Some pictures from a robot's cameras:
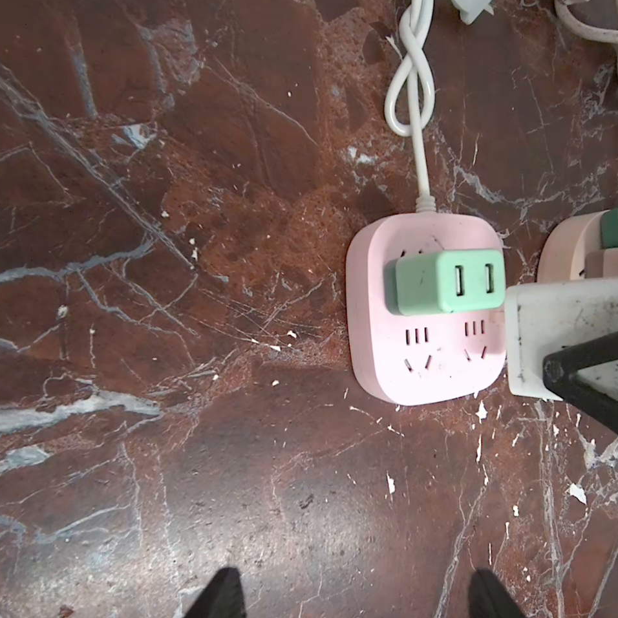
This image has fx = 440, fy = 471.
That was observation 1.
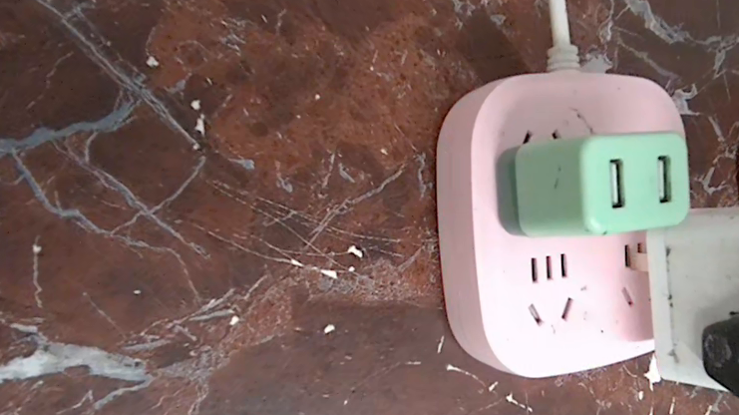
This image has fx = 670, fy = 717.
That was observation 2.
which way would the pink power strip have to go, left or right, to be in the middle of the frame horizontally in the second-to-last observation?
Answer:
Left.
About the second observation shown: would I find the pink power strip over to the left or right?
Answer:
Right.
